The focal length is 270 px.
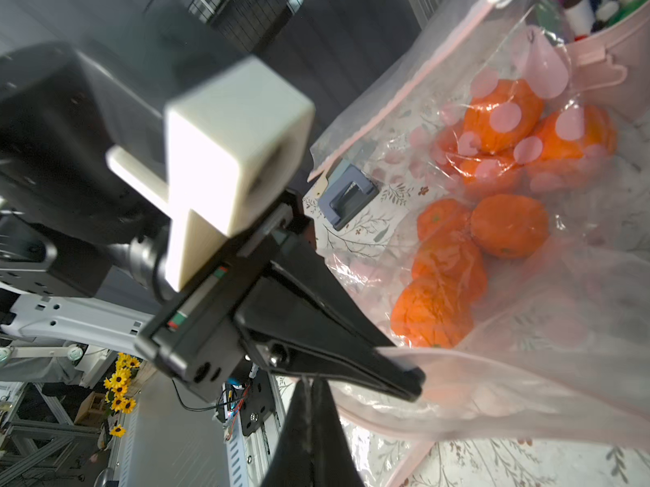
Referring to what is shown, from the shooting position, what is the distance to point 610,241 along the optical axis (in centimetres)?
26.1

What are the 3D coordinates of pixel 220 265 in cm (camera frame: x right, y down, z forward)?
(-4.7, 0.9, 12.0)

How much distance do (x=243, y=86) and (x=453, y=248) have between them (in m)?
0.28

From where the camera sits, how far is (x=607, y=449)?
0.689 ft

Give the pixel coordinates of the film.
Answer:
(507, 225)

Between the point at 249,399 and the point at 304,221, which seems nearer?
the point at 304,221

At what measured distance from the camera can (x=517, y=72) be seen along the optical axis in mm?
267

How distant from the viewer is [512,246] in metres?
0.28

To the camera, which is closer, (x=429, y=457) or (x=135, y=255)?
(x=135, y=255)

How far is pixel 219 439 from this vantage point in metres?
0.47

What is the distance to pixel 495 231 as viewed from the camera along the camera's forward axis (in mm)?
284

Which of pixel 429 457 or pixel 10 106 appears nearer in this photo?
pixel 10 106

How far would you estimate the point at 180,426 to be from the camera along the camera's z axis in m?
0.57

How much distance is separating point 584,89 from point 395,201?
250 mm

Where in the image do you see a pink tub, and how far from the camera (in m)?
(614, 62), 0.251 m

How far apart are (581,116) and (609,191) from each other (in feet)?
0.27

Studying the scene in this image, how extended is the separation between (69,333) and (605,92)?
2.107ft

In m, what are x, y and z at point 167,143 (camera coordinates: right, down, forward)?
(-0.036, -0.022, 0.061)

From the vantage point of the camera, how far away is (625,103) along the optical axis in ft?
0.91
